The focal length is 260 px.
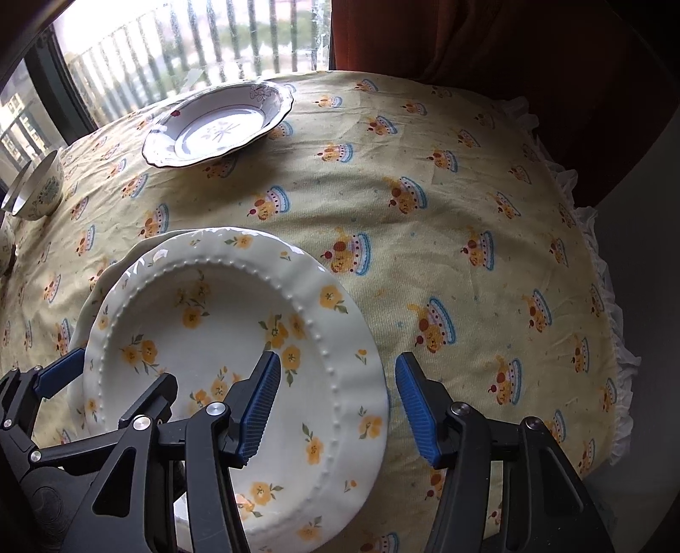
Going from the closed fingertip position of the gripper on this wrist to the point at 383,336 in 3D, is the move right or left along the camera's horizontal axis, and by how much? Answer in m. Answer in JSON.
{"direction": "right", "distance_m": 0.030}

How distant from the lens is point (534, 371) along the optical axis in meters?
0.170

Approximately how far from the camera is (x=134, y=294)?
12.8cm

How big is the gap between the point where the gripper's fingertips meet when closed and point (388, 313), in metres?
0.065

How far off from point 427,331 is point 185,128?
0.353m

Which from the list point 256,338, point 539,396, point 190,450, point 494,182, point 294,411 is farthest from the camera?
point 494,182

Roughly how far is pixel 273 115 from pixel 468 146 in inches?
9.21

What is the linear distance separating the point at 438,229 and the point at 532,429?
0.181 metres

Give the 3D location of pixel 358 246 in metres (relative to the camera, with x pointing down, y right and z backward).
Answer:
(-0.035, 0.016, -0.199)

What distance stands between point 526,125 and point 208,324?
519mm

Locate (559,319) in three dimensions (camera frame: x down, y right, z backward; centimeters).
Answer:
(2.7, 21.7, -18.7)

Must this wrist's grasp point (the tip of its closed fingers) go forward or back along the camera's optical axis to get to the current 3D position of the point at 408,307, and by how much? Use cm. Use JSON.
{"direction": "forward", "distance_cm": 5.3}

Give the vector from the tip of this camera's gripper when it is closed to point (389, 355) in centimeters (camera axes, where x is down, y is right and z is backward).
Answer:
(0.6, 3.4, -4.0)

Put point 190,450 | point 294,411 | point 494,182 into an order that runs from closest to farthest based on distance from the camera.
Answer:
point 190,450, point 294,411, point 494,182

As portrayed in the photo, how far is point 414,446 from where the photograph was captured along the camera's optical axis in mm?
149

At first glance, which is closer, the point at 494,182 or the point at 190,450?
the point at 190,450

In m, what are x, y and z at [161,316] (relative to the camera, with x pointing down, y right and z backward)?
(0.015, -0.110, -0.137)

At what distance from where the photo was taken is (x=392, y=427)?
15.4 centimetres

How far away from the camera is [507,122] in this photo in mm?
292

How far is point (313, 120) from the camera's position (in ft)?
0.849

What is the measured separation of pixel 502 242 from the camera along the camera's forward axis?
208mm

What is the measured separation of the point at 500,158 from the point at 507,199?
8.2 centimetres

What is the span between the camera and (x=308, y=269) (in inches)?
5.02

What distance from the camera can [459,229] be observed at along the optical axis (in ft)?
0.686

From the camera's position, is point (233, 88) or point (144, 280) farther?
point (233, 88)

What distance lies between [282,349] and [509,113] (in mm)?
502

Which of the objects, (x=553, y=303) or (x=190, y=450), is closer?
(x=190, y=450)
